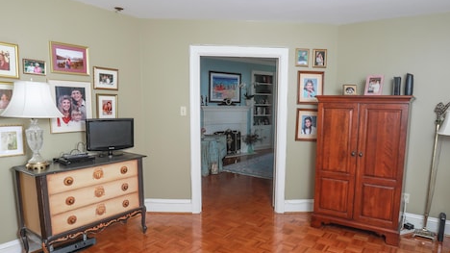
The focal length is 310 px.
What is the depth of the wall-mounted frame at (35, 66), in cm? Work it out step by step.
Endpoints: (22, 65), (46, 68)
Real span ≈ 21.0 cm
Span in the image = √((46 − 22)² + (68 − 65)²) = 24 px
Distance from the camera = focal length × real span / span in the image = 310 × 21.0 / 24 = 271.2 cm
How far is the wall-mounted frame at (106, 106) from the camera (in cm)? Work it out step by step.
Endpoints: (106, 94), (106, 118)
Real span ≈ 26.0 cm
Span in the image = 118 − 94 = 24 px
Distance from the camera = focal length × real span / span in the image = 310 × 26.0 / 24 = 335.8 cm
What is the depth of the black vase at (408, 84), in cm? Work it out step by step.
Endpoints: (409, 73), (408, 95)
Real span ≈ 22.6 cm
Span in the image = √((409 − 408)² + (95 − 73)²) = 22 px
Distance from the camera = focal length × real span / span in the image = 310 × 22.6 / 22 = 318.5 cm
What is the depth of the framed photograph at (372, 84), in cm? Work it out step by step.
Endpoints: (373, 75), (373, 95)
Real span ≈ 21.4 cm
Span in the image = 95 − 75 = 20 px
Distance from the camera = focal length × real span / span in the image = 310 × 21.4 / 20 = 331.7 cm
